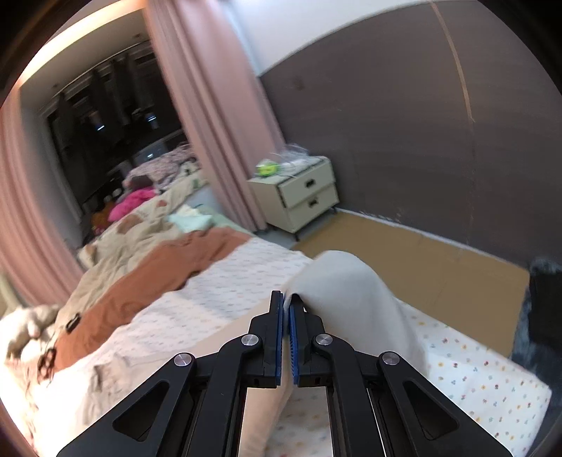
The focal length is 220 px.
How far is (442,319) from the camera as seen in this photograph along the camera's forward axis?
619mm

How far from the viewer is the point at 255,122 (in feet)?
4.559

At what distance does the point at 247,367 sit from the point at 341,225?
1375 mm

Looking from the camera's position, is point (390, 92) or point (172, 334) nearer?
point (172, 334)

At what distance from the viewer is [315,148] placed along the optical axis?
1402mm

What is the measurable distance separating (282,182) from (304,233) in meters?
0.403

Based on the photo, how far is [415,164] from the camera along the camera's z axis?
2.849 ft

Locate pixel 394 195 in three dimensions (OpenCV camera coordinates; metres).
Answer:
(0.629, -0.262, 1.088)

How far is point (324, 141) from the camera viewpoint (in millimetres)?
1291

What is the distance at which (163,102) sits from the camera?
1732 millimetres

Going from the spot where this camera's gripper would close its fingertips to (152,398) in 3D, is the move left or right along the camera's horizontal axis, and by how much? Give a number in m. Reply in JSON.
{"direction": "left", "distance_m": 0.045}

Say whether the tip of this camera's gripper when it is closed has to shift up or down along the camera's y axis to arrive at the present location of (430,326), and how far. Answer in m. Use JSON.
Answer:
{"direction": "down", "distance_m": 0.102}

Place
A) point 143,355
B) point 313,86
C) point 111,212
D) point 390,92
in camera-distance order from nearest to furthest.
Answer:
point 143,355, point 390,92, point 313,86, point 111,212

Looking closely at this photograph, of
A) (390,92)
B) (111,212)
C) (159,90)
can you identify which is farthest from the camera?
(159,90)

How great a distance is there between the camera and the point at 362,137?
3.413 feet

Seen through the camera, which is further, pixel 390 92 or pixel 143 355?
pixel 390 92

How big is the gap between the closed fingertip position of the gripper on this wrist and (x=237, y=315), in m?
0.344

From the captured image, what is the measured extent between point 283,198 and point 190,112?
83.7 centimetres

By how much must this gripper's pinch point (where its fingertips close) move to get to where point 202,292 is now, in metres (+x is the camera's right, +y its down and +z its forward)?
(-0.222, 0.100, 0.412)

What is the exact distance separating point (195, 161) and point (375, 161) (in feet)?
4.355

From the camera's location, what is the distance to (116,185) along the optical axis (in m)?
1.534

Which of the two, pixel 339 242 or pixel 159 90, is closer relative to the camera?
pixel 339 242

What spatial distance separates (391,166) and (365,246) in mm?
465

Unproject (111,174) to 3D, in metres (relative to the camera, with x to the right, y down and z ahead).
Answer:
(-1.676, -0.653, 1.528)

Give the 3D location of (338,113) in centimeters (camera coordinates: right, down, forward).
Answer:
(31.4, -74.2, 106.6)

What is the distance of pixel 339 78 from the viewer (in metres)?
0.896

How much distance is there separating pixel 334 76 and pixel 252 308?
119.6 cm
